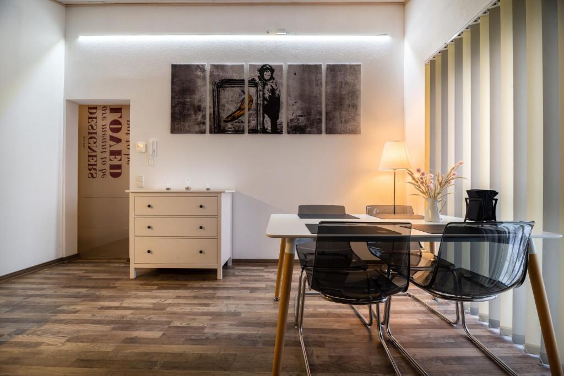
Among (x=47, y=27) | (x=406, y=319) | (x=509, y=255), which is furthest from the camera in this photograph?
(x=47, y=27)

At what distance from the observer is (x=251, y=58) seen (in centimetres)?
367

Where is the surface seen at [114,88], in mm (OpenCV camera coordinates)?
(-2271, -1342, 3711)

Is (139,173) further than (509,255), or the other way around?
(139,173)

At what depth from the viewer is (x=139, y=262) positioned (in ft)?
9.93

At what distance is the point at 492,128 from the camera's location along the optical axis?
6.65ft

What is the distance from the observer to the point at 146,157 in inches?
145

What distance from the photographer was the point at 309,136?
367cm

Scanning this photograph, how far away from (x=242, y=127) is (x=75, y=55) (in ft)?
8.14

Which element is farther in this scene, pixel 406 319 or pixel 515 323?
pixel 406 319

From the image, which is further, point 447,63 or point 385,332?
point 447,63

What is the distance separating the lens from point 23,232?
3189 mm

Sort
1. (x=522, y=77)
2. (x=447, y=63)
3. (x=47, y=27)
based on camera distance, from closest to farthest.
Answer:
1. (x=522, y=77)
2. (x=447, y=63)
3. (x=47, y=27)

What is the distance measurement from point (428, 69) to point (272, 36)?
1982 millimetres

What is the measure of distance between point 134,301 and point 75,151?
8.83 ft

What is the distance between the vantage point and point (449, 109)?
8.50 feet

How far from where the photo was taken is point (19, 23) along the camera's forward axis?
3174 mm

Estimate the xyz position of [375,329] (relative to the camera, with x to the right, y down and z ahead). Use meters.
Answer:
(0.68, 1.03, 1.99)

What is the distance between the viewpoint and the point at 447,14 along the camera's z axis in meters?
2.63

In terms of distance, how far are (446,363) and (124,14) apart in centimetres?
499

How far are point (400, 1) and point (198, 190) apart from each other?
11.7ft

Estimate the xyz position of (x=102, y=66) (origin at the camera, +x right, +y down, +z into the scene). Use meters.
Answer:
(-2.42, -1.64, 3.71)

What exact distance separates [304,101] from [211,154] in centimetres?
143
